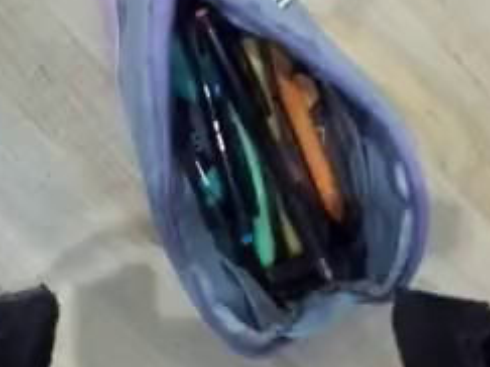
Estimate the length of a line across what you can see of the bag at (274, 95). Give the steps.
Real size ~ 9.5 cm
Endpoints: (139, 156), (351, 62)
Size in the image = sqrt((351 - 139)**2 + (156 - 62)**2) = 232 px
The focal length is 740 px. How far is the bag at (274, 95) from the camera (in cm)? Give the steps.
Depth = focal length * real size / size in the image = 740 * 9.5 / 232 = 30.3 cm
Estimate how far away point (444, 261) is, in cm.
40.1
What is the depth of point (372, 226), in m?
0.339
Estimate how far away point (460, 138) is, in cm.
39.6
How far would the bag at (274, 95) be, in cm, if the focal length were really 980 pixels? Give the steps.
Depth = focal length * real size / size in the image = 980 * 9.5 / 232 = 40.1 cm
